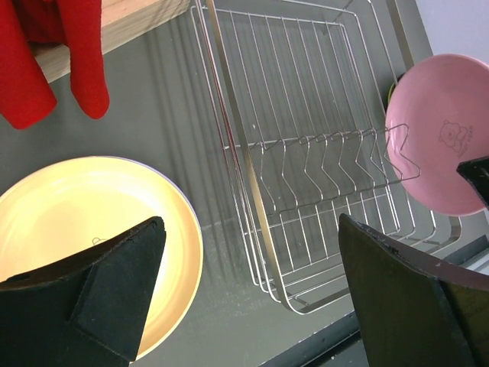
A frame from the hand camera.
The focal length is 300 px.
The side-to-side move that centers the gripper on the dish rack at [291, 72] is 6.4 cm to the right.
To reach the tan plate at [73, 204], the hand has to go left.
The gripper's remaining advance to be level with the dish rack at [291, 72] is 36.0 cm.
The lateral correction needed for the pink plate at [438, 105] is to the right.
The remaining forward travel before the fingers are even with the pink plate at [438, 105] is 25.8 cm.
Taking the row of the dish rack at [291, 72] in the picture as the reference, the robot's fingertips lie below it.
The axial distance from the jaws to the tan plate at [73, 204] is 9.3 cm.
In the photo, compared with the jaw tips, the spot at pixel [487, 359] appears lower.
